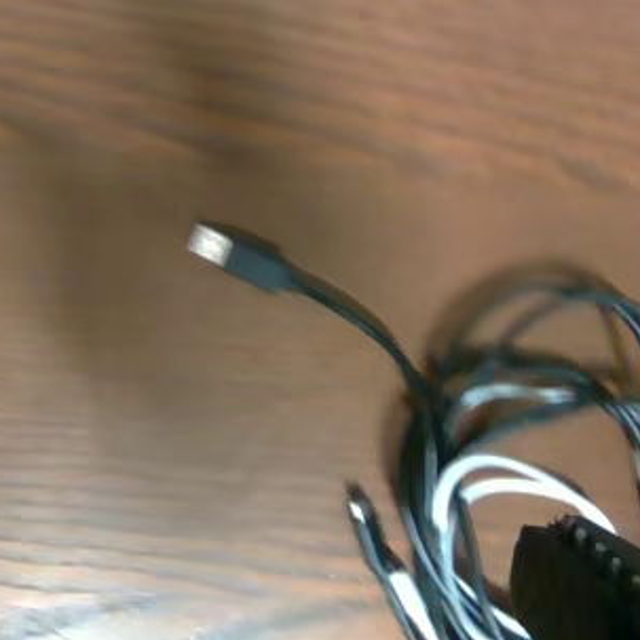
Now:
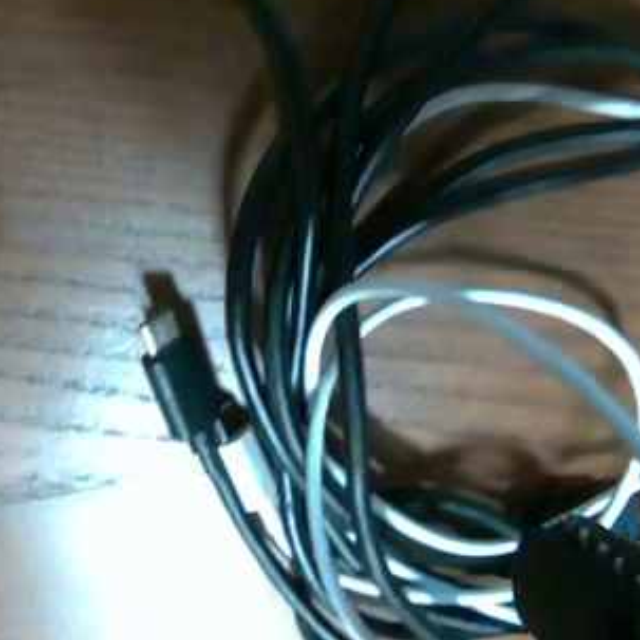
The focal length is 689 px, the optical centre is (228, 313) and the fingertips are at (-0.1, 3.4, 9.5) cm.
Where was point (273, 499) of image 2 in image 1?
[424, 608]
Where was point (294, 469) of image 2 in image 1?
[441, 584]
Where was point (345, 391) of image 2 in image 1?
[465, 532]
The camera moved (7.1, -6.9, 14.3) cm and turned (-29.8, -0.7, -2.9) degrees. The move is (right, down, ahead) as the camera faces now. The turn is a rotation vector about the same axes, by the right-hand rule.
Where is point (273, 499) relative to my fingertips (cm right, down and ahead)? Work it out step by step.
Same point in image 1: (424, 608)
Lens distortion: small
With the camera's turn undone = (424, 608) rotated by (29.8, 0.7, 2.9) degrees = (412, 242)
Disparity in y = 242 - 499 = -257 px
Pixels from centre = 242 - 313 = -71 px
Depth = (focal length × move down - pixels from centre × move ahead) / disparity = (689 × (-6.9) - (-71) × 14.3) / (-257) = (-4754.1 - (-1015.3)) / (-257) = -3738.8 / (-257) = 14.5 cm
Right of the camera = (x - centre x) × depth / focal length = (273 - 228) × 14.5 / 689 = 0.9 cm
Down from the camera = (y - centre y) × depth / focal length = (499 - 313) × 14.5 / 689 = 3.9 cm
From the fingertips = (right, down, depth) - fingertips = (0.9, 3.9, 14.5) - (-0.1, 3.4, 9.5) = (1.0, 0.5, 5.0) cm
Between the fingers? no
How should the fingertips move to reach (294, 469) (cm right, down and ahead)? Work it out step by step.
Same point in image 1: (441, 584)
Lens distortion: small
With the camera's turn undone = (441, 584) rotated by (29.8, 0.7, 2.9) degrees = (432, 222)
Disparity in y = 222 - 469 = -247 px
Pixels from centre = 222 - 313 = -91 px
Depth = (focal length × move down - pixels from centre × move ahead) / disparity = (689 × (-6.9) - (-91) × 14.3) / (-247) = (-4754.1 - (-1301.3)) / (-247) = -3452.8 / (-247) = 14.0 cm
Right of the camera = (x - centre x) × depth / focal length = (294 - 228) × 14.0 / 689 = 1.3 cm
Down from the camera = (y - centre y) × depth / focal length = (469 - 313) × 14.0 / 689 = 3.2 cm
From the fingertips = (right, down, depth) - fingertips = (1.3, 3.2, 14.0) - (-0.1, 3.4, 9.5) = (1.4, -0.2, 4.5) cm
Between the fingers? no
